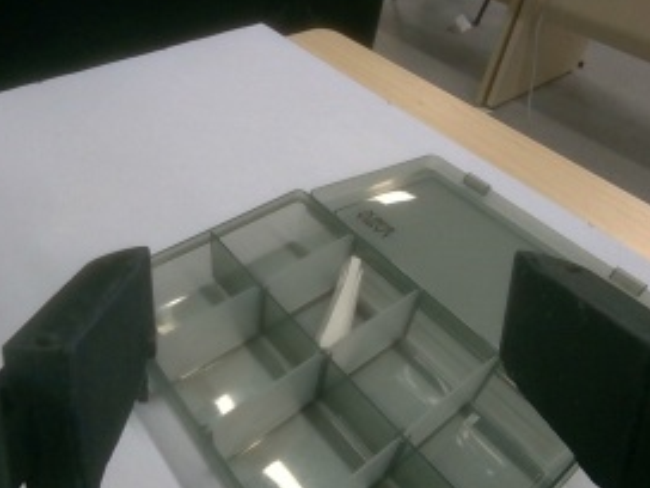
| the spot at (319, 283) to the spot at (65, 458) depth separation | 9.1 in |
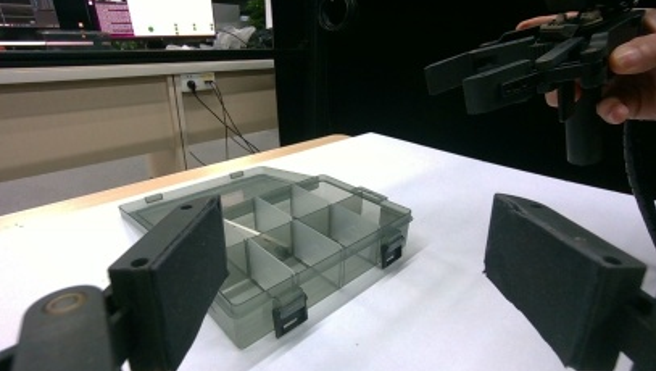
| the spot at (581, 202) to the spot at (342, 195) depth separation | 2.8 in |
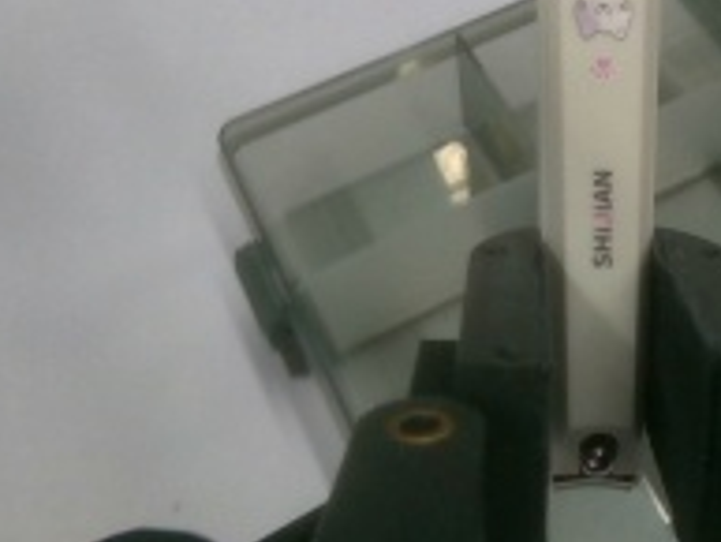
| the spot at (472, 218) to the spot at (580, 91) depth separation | 4.1 in |
